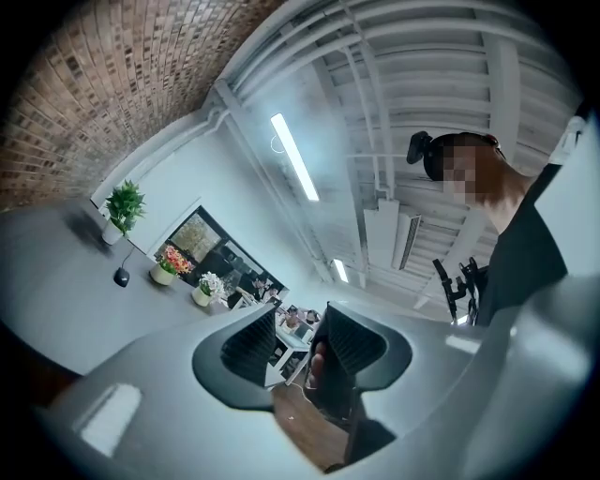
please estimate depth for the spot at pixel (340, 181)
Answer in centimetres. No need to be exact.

roughly 187 centimetres

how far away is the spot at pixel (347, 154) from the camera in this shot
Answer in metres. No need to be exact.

roughly 1.53 metres

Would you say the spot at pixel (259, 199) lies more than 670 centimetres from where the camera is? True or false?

false

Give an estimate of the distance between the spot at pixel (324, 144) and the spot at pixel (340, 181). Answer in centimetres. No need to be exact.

roughly 61 centimetres

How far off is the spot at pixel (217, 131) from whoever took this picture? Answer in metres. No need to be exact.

roughly 1.89 metres

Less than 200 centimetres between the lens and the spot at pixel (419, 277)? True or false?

false

